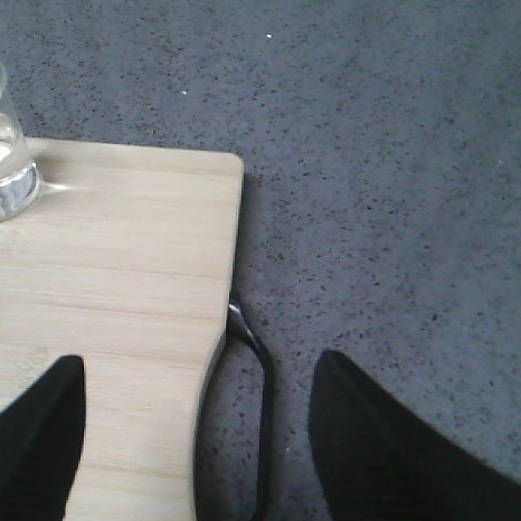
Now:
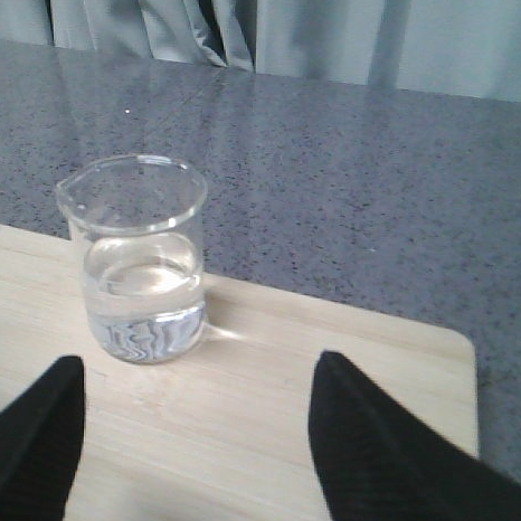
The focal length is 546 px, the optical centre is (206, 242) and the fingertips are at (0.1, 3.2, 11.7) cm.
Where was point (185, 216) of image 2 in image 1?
out of view
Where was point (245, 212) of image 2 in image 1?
[74, 72]
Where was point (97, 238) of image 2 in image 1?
out of view
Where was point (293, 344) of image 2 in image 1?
[111, 186]
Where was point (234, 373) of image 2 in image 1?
[67, 216]
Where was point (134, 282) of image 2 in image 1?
out of view
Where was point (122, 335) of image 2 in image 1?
out of view
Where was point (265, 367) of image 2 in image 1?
[90, 207]
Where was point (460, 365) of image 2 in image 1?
[231, 178]
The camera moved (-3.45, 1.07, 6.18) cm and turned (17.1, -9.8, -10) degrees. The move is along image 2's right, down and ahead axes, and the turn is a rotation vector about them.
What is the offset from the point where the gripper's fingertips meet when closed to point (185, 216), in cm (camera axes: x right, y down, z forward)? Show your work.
Match in image 1: out of view, so can't triangulate
Depth ≈ 17.0 cm
Right of the camera = (x - centre x) * depth / focal length = (185 - 206) * 17.0 / 546 = -0.7 cm
Down from the camera = (y - centre y) * depth / focal length = (216 - 242) * 17.0 / 546 = -0.8 cm
From the fingertips = (right, down, depth) - fingertips = (-0.7, -0.8, 17.0) - (0.1, 3.2, 11.7) = (-0.8, -4.0, 5.3) cm
Between the fingers? no
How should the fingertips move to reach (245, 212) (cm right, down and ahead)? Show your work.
Match in image 1: (74, 72)
Lens distortion: small
Without the rotation = (74, 72) rotated by (-17.1, 9.8, 10) degrees = (189, 231)
Shift in x = 189 - 245 = -56 px
Pixels from centre = 189 - 206 = -17 px
Depth = (focal length * move right - pixels from centre * move ahead) / shift = (546 * (-3.45) - (-17) * 6.18) / (-56) = (-1883.7 - (-105.06)) / (-56) = -1778.64 / (-56) = 31.8 cm
Right of the camera = (x - centre x) * depth / focal length = (245 - 206) * 31.8 / 546 = 2.3 cm
Down from the camera = (y - centre y) * depth / focal length = (212 - 242) * 31.8 / 546 = -1.7 cm
From the fingertips = (right, down, depth) - fingertips = (2.3, -1.7, 31.8) - (0.1, 3.2, 11.7) = (2.2, -4.9, 20.1) cm
Between the fingers? no
